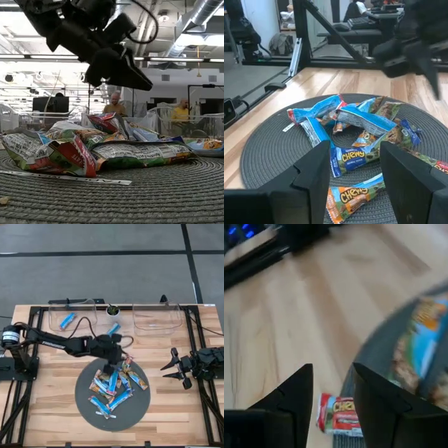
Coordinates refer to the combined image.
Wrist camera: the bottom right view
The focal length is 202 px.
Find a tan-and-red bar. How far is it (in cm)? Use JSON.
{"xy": [340, 418], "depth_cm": 19.7}
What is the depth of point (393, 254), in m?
0.299
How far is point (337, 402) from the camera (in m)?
0.206
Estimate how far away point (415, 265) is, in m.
0.272
